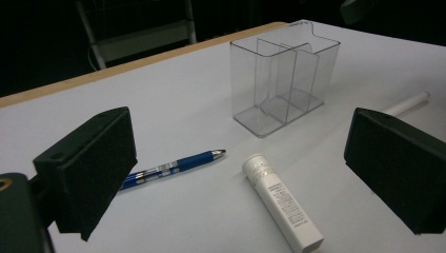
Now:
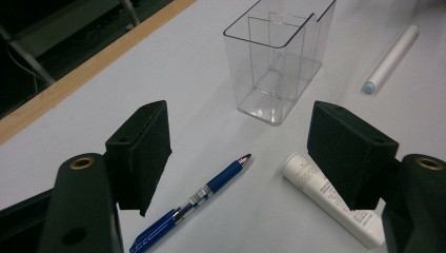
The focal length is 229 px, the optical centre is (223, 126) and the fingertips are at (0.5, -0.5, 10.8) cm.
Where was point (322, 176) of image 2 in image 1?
[277, 177]
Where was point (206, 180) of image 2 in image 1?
[179, 157]
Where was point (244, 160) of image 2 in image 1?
[218, 153]
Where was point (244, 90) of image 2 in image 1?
[245, 105]
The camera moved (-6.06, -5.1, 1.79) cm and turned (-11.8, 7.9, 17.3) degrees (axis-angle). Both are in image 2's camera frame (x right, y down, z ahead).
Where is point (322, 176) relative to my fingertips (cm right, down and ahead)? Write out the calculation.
Same point in image 1: (277, 177)
Lens distortion: small
Without the rotation = (277, 177) rotated by (11.8, -7.9, -17.3) degrees = (249, 116)
Disparity in x = 249 − 322 = -73 px
Pixels from centre = 249 − 223 = 26 px
Depth = (focal length × move right − pixels from centre × move ahead) ÷ disparity = (229 × (-6.06) − 26 × 1.79) ÷ (-73) = (-1387.74 − 46.54) ÷ (-73) = -1434.28 ÷ (-73) = 19.6 cm
Right of the camera = (x − centre x) × depth ÷ focal length = (322 − 223) × 19.6 ÷ 229 = 8.5 cm
Down from the camera = (y − centre y) × depth ÷ focal length = (176 − 126) × 19.6 ÷ 229 = 4.3 cm
From the fingertips = (right, down, depth) − fingertips = (8.5, 4.3, 19.6) − (0.5, -0.5, 10.8) = (8.0, 4.8, 8.8) cm
Between the fingers? no
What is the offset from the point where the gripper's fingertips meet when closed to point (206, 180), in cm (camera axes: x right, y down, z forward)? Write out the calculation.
Same point in image 1: (179, 157)
Lens distortion: small
Without the rotation = (179, 157) rotated by (11.8, -7.9, -17.3) degrees = (151, 127)
Disparity in x = 151 − 206 = -55 px
Pixels from centre = 151 − 223 = -72 px
Depth = (focal length × move right − pixels from centre × move ahead) ÷ disparity = (229 × (-6.06) − (-72) × 1.79) ÷ (-55) = (-1387.74 − (-128.88)) ÷ (-55) = -1258.86 ÷ (-55) = 22.9 cm
Right of the camera = (x − centre x) × depth ÷ focal length = (206 − 223) × 22.9 ÷ 229 = -1.7 cm
Down from the camera = (y − centre y) × depth ÷ focal length = (180 − 126) × 22.9 ÷ 229 = 5.4 cm
From the fingertips = (right, down, depth) − fingertips = (-1.7, 5.4, 22.9) − (0.5, -0.5, 10.8) = (-2.2, 5.9, 12.1) cm
Between the fingers? no
